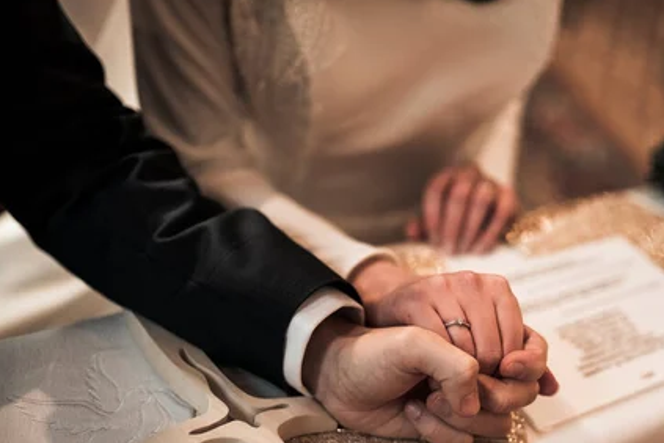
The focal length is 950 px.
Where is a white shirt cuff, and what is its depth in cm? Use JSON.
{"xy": [310, 325], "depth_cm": 64.5}
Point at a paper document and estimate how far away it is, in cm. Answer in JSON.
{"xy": [606, 322], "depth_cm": 79.7}
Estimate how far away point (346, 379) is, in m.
0.638
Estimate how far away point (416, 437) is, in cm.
66.8
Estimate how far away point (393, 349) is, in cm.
60.9
